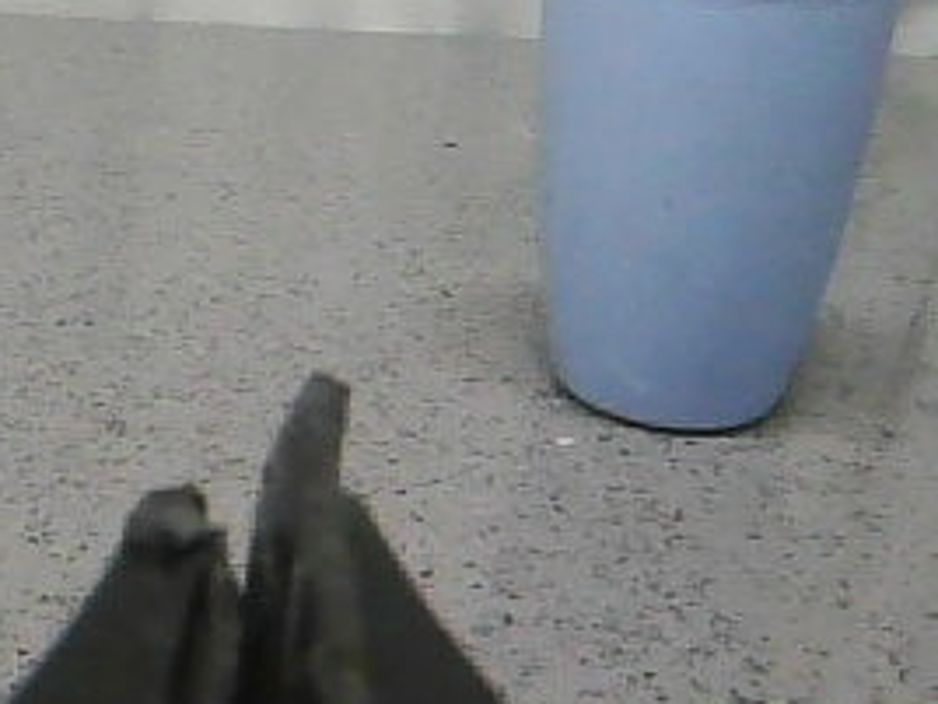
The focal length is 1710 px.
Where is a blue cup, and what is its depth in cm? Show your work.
Location: (719, 173)
Endpoints: (541, 164), (851, 197)
Size in the image = sqrt((851 - 541)^2 + (197 - 164)^2) = 312 px
Actual size ≈ 6.8 cm
Distance = focal length * actual size / size in the image = 1710 * 6.8 / 312 = 37.3 cm
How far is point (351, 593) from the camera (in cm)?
10.1
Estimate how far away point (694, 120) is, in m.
0.362
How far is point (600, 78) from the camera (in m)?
0.372
